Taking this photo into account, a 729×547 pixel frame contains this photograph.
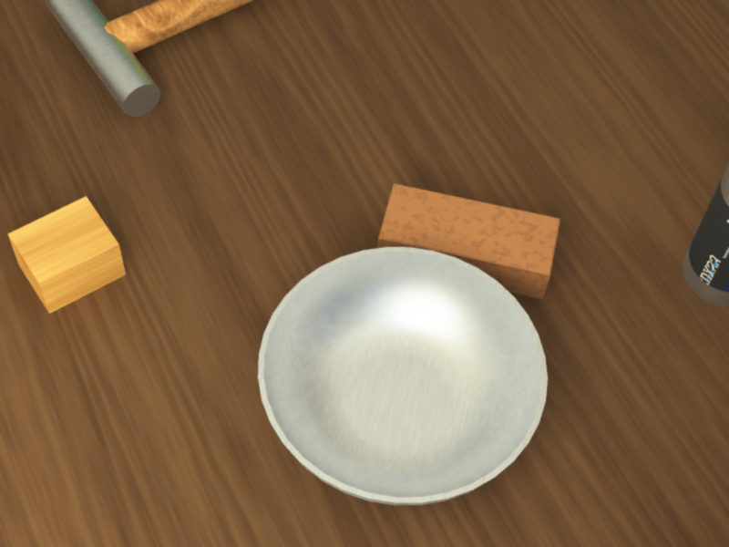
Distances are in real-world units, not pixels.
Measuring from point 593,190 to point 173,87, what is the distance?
0.920 feet

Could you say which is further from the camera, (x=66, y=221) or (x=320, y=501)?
(x=66, y=221)

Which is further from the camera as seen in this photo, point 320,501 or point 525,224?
point 525,224

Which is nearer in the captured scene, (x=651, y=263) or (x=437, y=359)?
(x=437, y=359)

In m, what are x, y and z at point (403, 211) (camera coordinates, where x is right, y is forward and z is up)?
(0.023, 0.732, 0.037)

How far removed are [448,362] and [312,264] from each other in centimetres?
10.4

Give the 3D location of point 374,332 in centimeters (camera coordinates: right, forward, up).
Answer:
(0.6, 71.2, -3.4)

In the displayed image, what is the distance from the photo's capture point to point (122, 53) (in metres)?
0.79

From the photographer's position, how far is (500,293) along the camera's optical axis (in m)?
0.69

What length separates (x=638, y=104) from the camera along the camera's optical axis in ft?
2.70

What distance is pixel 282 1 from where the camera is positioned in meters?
0.86

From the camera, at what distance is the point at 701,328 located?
2.393 feet

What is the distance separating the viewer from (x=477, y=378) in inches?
27.42

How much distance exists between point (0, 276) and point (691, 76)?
18.44 inches

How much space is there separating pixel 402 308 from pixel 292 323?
68 millimetres

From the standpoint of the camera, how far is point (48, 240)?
70.7 cm

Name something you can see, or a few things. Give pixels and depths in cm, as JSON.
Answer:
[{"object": "bowl", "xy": [402, 376], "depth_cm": 70.0}]

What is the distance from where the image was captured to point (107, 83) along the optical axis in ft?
2.60
